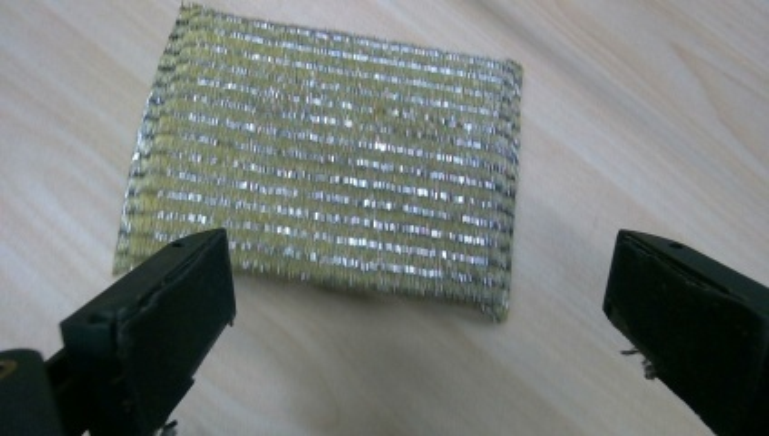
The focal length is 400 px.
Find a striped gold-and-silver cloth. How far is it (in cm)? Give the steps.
Location: (329, 144)
Opposite edges: (137, 136), (515, 183)
Span in pixels = sqrt((515 - 137)^2 + (183 - 136)^2) = 381 px
True span: about 13.3 cm
Depth = focal length * true span / span in pixels = 400 * 13.3 / 381 = 14.0 cm
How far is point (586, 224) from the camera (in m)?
0.147
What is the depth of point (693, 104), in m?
0.162
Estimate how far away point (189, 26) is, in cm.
14.6
